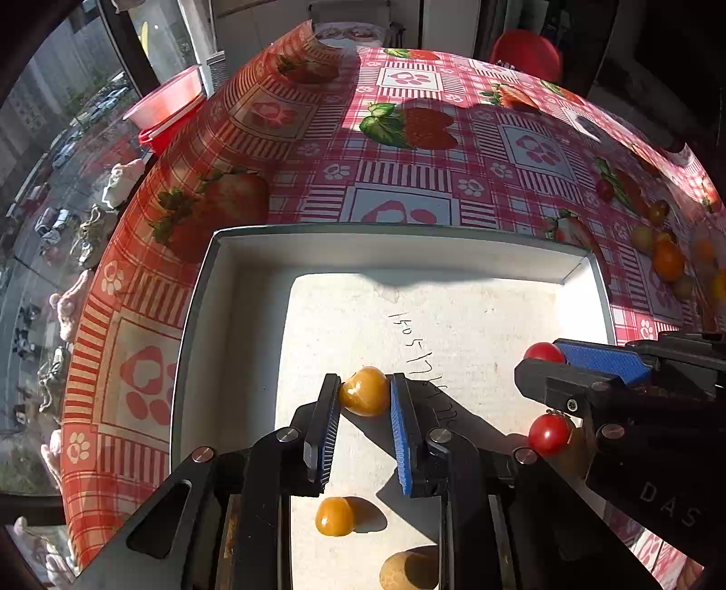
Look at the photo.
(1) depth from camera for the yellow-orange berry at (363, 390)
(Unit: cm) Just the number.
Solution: 11.0
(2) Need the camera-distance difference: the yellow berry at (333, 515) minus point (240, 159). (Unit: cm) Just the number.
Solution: -8.5
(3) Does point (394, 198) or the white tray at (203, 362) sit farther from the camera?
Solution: point (394, 198)
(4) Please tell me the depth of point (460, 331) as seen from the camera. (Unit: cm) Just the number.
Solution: 13.8
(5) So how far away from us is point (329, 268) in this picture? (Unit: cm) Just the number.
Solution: 15.1
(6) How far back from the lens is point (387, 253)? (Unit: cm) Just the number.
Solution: 14.0
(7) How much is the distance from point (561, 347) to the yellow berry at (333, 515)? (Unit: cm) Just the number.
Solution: 13.5
